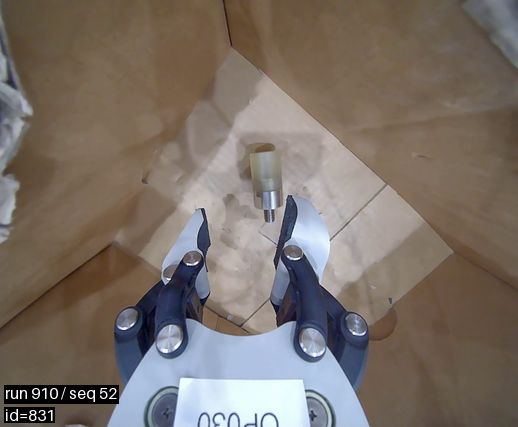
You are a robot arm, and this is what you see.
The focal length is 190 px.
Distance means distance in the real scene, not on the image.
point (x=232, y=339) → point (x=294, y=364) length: 31 mm
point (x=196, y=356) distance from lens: 87 mm
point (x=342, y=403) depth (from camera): 78 mm
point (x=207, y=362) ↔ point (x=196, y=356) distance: 6 mm
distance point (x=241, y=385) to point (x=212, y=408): 14 mm
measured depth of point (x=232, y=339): 92 mm
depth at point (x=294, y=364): 86 mm
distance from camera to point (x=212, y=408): 75 mm
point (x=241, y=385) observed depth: 80 mm
